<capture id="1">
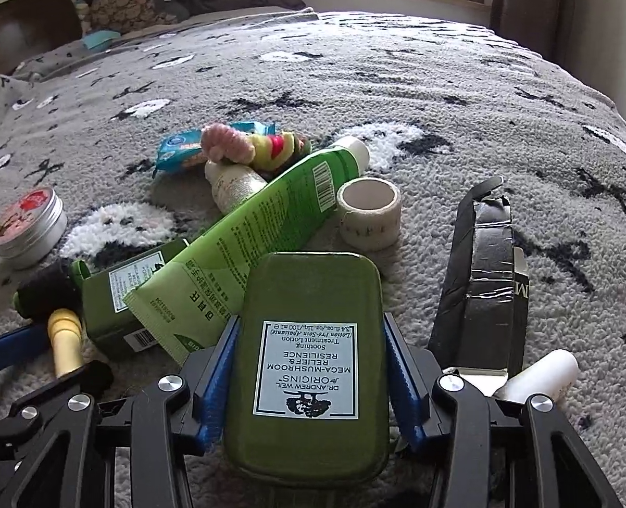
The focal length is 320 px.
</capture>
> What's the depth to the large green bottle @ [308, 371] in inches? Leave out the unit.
4
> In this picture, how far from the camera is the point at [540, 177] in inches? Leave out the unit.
9
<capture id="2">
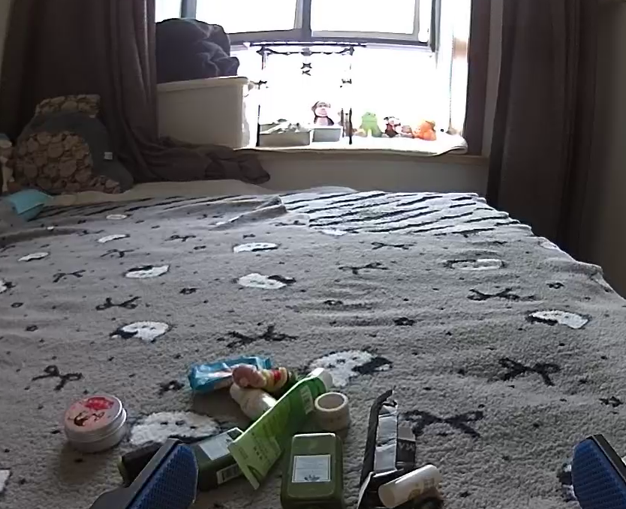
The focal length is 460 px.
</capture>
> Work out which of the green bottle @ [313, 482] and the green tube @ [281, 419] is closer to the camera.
green bottle
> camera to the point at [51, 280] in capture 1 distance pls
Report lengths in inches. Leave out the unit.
5
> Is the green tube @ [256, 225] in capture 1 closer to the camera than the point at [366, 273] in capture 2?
Yes
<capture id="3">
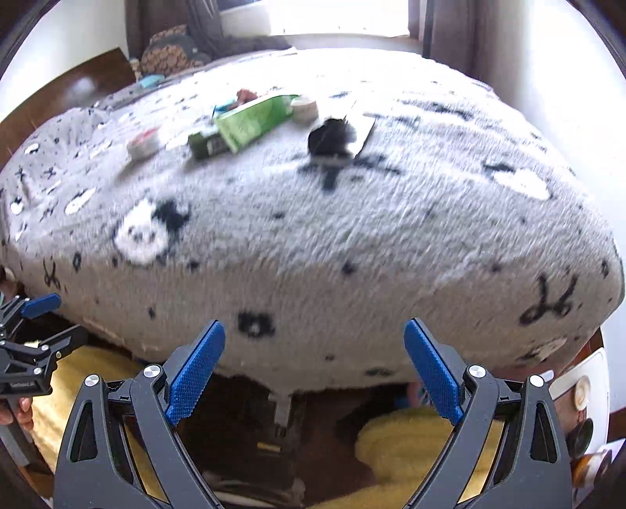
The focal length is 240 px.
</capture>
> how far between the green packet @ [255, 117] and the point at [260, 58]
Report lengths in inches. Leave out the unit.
36
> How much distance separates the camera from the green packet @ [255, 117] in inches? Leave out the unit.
10
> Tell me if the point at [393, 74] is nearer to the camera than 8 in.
No
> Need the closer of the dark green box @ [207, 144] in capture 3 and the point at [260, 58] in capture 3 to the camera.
dark green box @ [207, 144] in capture 3
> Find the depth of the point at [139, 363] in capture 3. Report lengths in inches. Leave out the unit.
16
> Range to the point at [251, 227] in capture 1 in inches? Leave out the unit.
6
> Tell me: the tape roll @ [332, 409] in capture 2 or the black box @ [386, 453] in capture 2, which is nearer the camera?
black box
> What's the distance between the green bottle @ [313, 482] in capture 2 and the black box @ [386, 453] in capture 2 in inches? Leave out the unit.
3
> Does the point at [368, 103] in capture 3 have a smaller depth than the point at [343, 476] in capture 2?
Yes
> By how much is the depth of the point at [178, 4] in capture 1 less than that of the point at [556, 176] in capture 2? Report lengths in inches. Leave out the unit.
22
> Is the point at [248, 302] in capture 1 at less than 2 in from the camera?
No
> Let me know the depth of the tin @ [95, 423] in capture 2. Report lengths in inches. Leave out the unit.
16
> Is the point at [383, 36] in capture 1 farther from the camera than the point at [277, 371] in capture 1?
Yes
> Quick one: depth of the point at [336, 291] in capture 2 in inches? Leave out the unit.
29
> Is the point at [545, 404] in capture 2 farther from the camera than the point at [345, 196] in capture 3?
Yes
